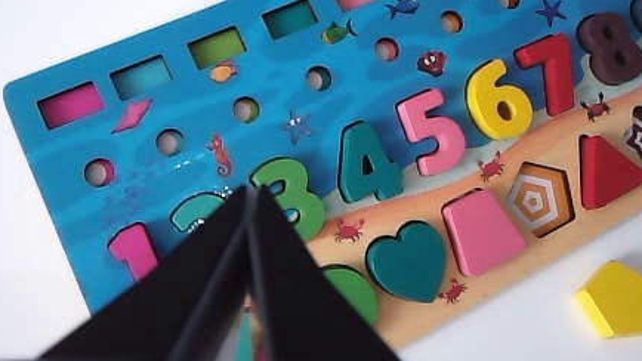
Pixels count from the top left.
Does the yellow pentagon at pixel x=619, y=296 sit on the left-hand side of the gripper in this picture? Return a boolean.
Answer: false
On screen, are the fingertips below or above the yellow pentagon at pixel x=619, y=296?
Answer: above
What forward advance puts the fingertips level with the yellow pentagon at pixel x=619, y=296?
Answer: approx. 13.4 cm
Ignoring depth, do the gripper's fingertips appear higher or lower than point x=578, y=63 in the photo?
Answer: lower
